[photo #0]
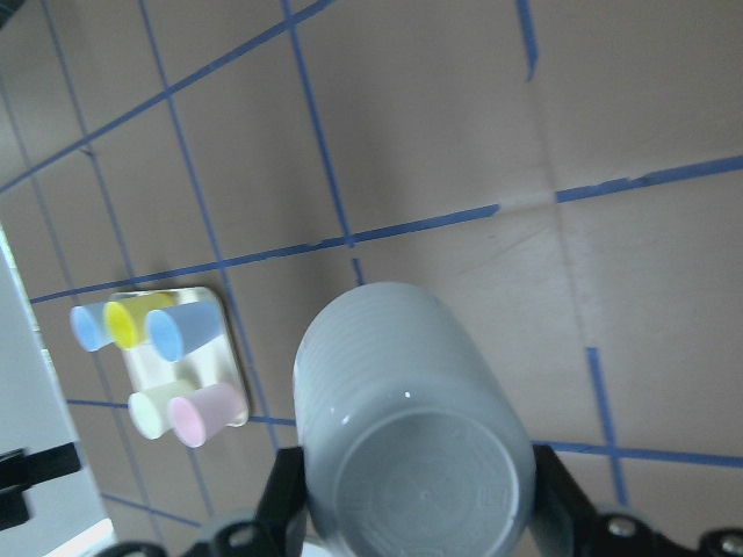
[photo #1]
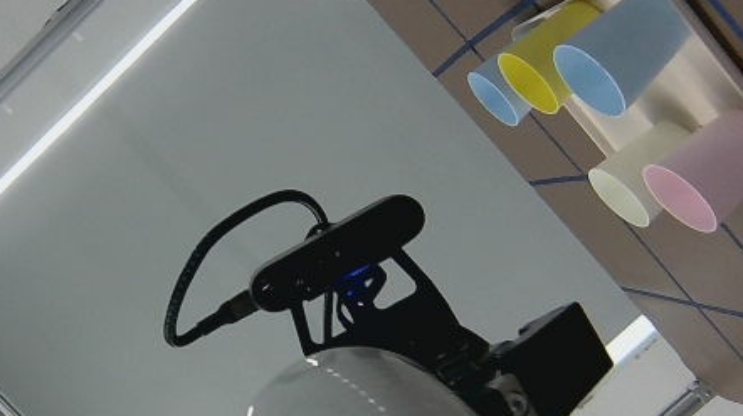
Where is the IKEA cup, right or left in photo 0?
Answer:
Left
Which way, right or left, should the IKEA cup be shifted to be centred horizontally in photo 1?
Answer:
Left
